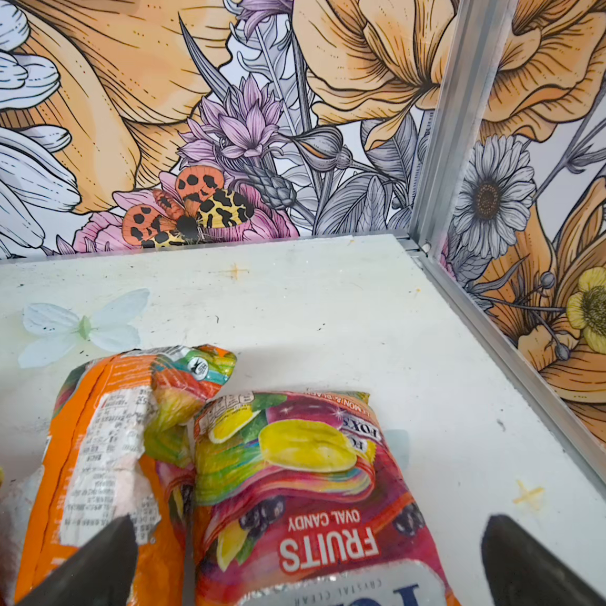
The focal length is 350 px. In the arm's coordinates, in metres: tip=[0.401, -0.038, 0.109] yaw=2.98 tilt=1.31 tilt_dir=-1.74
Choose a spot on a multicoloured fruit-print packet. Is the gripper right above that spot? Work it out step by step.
Multicoloured fruit-print packet: pixel (314, 548)
Going straight down, the gripper lands at: (301, 603)
Error right in the image ≈ 0.005 m
Error up in the image ≈ 0.017 m
Image right, in the arm's axes = (cos(yaw), sin(yaw)) = (cos(2.98), sin(2.98)) = (-0.987, 0.161)
Image up, in the arm's axes = (-sin(yaw), cos(yaw)) = (-0.161, -0.987)
Move = error right × image right + error up × image up = 0.005 × (-0.987, 0.161) + 0.017 × (-0.161, -0.987) = (-0.008, -0.016) m
Goal = tip + move = (0.401, -0.038) + (-0.008, -0.016) = (0.393, -0.054) m
Distance to move = √((-0.008)² + (-0.016)²) = 0.018 m
Lined up (within 0.02 m)? 0.018 < 0.02, so yes
